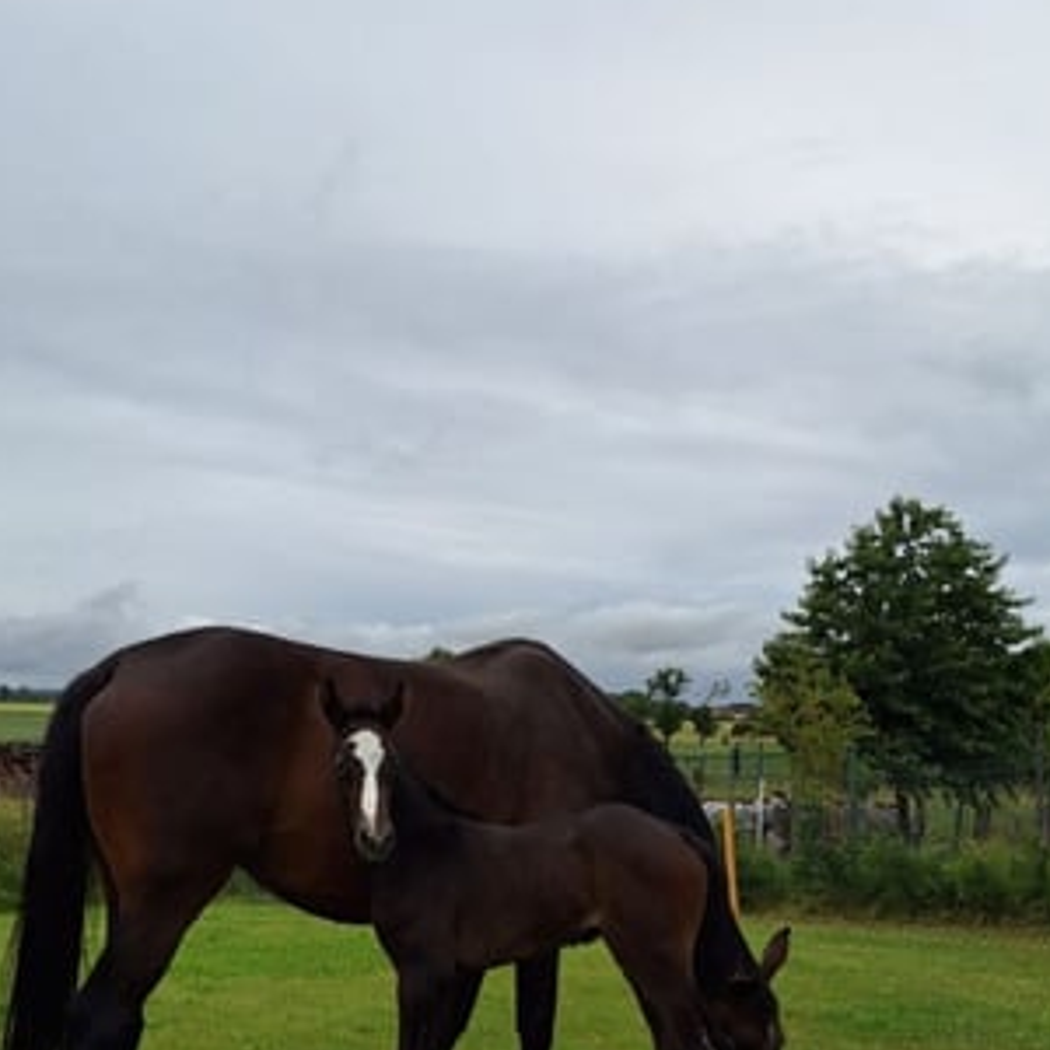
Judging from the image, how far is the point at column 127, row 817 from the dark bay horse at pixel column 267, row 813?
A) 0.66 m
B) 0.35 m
B)
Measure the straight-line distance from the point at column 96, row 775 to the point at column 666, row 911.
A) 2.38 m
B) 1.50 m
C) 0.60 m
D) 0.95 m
B)
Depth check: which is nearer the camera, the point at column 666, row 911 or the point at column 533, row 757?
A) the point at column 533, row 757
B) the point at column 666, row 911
B)
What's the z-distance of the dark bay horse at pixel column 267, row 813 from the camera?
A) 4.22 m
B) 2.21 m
A)
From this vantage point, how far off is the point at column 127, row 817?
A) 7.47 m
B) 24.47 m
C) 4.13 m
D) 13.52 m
C)
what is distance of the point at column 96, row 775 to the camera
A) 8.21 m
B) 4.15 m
B)
